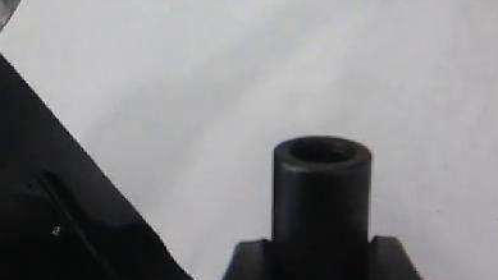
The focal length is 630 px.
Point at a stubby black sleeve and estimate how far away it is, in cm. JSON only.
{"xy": [319, 184], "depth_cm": 10.6}
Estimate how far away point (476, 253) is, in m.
0.369
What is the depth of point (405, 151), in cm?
41.4
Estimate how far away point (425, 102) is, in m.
0.417
